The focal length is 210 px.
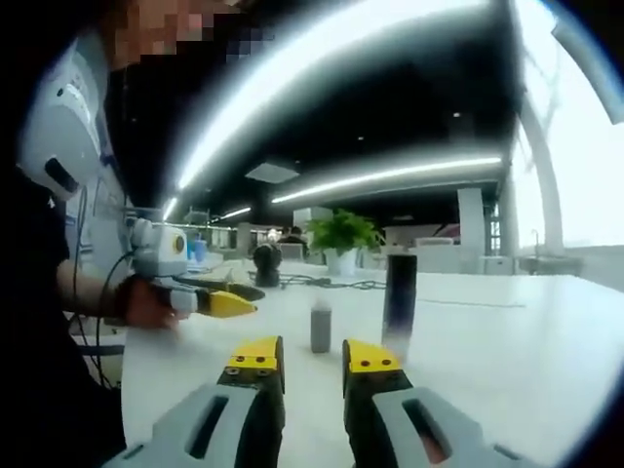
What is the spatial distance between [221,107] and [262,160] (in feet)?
4.711

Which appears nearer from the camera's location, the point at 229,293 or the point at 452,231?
the point at 229,293

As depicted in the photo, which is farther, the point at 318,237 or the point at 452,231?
the point at 452,231

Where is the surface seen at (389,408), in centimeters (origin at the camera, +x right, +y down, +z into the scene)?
(2.2, 5.4, 4.8)

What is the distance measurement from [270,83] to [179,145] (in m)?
2.022

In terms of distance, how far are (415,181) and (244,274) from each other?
13.095 feet

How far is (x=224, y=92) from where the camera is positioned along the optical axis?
5.641 feet

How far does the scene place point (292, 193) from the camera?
4.736 m

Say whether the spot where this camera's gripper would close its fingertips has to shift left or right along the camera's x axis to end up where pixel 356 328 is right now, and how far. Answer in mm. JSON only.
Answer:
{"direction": "right", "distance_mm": 46}

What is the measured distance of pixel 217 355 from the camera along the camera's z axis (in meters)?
0.199

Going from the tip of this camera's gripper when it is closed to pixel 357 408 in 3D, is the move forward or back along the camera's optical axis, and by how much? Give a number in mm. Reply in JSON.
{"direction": "back", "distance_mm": 74}

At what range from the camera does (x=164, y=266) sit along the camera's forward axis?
7.80 inches

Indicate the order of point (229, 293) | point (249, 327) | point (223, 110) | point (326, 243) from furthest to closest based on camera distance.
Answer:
point (223, 110), point (326, 243), point (249, 327), point (229, 293)

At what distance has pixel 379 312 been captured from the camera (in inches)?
15.42

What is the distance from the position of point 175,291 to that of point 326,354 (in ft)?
0.633

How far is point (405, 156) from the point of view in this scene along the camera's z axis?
3157mm

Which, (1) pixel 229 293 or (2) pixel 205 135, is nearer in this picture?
(1) pixel 229 293

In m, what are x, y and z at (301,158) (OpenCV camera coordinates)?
(-0.349, -1.463, 3.481)

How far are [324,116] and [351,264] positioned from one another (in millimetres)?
2221

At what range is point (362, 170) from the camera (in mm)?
3771

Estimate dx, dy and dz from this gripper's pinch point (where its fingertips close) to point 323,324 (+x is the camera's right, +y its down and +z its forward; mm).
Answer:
(-9, 45, 105)

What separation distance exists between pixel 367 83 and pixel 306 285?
7.132 feet

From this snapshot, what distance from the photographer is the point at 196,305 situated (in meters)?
0.186

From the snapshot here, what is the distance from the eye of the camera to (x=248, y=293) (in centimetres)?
24.5

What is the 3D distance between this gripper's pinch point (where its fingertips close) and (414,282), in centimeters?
11.0

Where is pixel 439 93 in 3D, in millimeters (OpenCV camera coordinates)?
(1344, -1680, 1616)

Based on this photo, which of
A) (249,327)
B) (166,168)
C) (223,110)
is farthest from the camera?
(166,168)
